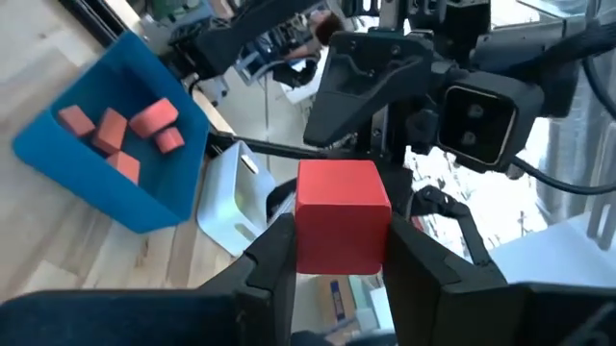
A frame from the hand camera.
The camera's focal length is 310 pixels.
Prompt: Quick check: width of the red block at (343,207)?
Response: Around 2.8 cm across.

Prompt: Can you tell how far the red block at (343,207) is from the camera?
Response: Somewhere near 9.2 cm.

